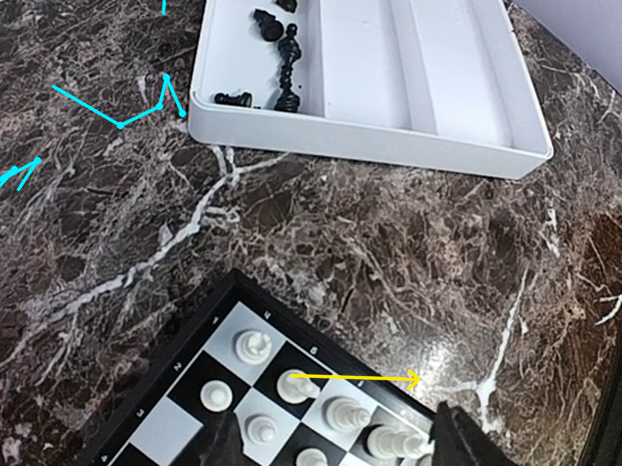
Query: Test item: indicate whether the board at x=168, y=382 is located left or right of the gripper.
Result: In the photo, the board at x=168, y=382 is found to the left of the gripper.
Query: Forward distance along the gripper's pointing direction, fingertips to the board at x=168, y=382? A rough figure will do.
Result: Along where the gripper points, the separation between its tips and the board at x=168, y=382 is 85 millimeters.
